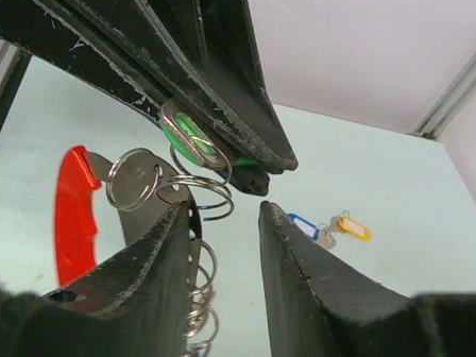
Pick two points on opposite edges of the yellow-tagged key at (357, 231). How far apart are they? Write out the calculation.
Actual size ~ 4.7 cm
Edge pixels: (339, 217), (368, 240)
Size in pixels = sqrt((368 - 339)**2 + (240 - 217)**2) = 37 px
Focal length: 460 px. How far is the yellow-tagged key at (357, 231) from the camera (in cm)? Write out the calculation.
Distance from the camera = focal length * actual size / size in pixels = 460 * 4.7 / 37 = 58.4 cm
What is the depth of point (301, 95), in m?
0.81
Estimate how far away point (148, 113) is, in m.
0.14
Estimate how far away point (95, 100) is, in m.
0.61
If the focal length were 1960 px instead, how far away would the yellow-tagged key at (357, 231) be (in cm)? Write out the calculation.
Distance from the camera = focal length * actual size / size in pixels = 1960 * 4.7 / 37 = 249.0 cm
